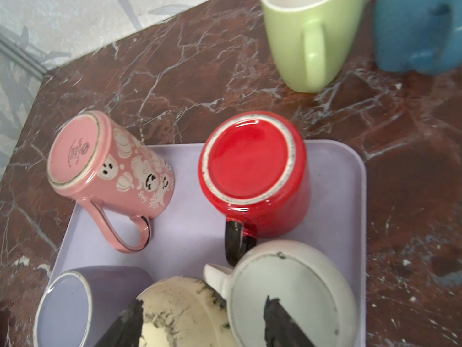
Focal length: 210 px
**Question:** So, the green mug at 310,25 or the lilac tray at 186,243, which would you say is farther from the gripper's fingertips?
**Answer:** the green mug

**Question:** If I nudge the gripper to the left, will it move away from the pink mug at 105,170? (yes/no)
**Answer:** no

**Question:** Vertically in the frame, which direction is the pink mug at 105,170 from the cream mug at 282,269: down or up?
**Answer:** up

